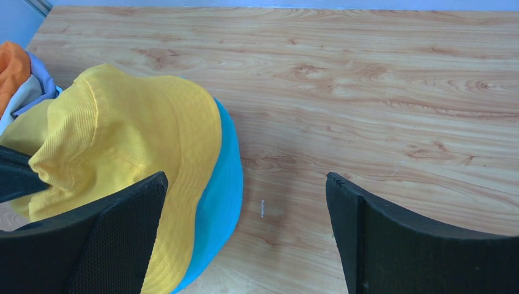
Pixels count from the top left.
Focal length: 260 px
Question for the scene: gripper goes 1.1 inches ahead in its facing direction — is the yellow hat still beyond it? Yep.
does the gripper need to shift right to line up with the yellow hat Nope.
